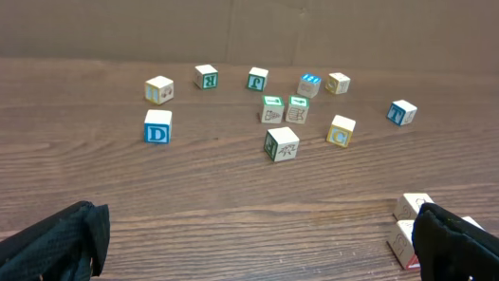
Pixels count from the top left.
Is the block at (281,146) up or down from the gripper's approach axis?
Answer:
Move down.
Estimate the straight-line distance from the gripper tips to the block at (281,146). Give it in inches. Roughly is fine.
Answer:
11 inches from the fingertips.
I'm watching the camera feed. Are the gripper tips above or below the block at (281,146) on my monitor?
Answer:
In the image, the gripper tips are below the block at (281,146).
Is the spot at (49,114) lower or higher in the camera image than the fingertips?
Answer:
In the camera image, the spot at (49,114) appears higher than the fingertips.
